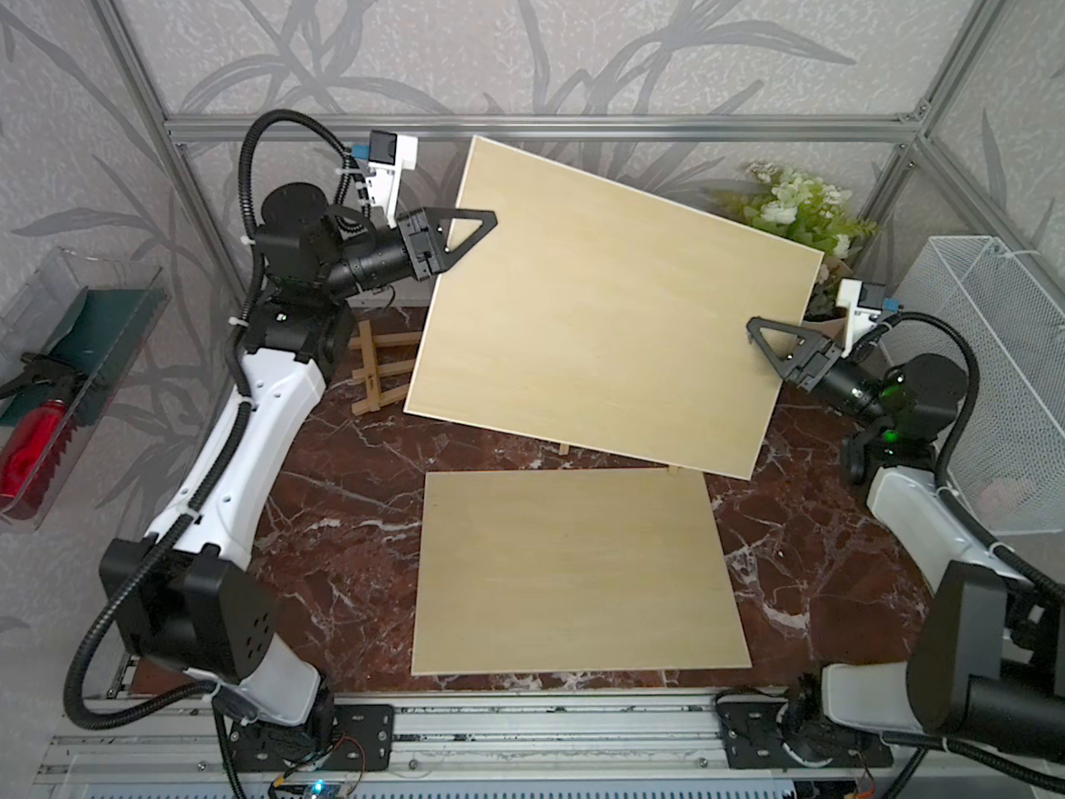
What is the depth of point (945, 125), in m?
0.934
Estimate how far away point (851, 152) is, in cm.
101.5
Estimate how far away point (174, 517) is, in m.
0.443
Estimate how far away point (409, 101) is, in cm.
94.8
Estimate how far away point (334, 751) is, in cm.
73.2
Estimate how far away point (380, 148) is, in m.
0.583
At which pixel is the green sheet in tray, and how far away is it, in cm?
(109, 337), 68.7 cm
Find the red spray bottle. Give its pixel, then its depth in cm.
(17, 477), 57.0 cm
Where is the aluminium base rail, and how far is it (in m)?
(92, 773), 0.737 m
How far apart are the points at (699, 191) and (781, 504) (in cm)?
54.9
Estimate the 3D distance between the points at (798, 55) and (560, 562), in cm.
83.0
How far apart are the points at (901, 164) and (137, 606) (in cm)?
117.8
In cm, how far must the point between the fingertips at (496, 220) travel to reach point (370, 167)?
13.5
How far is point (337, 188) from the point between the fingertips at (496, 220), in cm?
16.1
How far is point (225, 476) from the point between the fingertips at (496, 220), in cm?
35.3
